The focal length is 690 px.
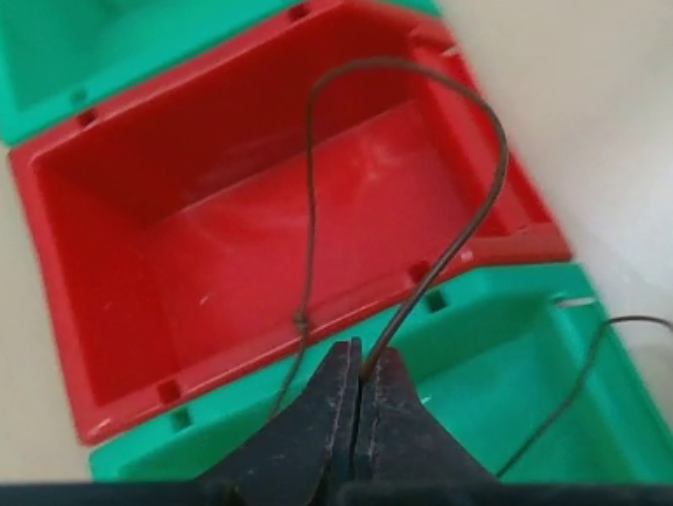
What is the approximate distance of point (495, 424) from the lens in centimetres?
26.4

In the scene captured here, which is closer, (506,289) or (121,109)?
(506,289)

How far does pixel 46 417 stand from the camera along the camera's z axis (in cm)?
31.8

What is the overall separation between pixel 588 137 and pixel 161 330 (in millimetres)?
205

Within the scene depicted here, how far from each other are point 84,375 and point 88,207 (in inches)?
3.19

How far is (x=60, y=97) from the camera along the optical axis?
27.2 cm

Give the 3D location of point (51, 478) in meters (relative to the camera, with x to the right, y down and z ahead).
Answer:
(-0.125, 0.100, 0.308)

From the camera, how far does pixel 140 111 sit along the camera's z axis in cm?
26.7

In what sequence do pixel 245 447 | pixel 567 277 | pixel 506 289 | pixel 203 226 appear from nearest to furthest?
pixel 245 447, pixel 506 289, pixel 567 277, pixel 203 226

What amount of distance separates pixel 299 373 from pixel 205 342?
0.102 m

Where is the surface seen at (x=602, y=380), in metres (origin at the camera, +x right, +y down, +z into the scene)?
(0.091, 0.044, 0.225)

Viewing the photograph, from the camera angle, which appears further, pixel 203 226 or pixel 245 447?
pixel 203 226

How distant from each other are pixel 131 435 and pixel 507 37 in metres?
0.238

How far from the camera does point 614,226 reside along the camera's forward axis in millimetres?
280

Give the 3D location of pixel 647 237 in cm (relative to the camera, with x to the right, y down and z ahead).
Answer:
(13.0, -0.7, 27.5)

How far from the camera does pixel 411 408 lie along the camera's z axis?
10.1 centimetres

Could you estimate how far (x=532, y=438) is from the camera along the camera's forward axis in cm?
25.6

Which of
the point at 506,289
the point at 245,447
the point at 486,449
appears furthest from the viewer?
the point at 486,449

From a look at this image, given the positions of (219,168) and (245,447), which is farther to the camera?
(219,168)

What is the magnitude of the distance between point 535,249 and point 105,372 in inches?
6.15

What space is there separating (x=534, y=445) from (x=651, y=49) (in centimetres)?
18.4

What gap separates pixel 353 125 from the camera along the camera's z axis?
31.9 centimetres

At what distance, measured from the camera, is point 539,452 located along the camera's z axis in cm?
25.7
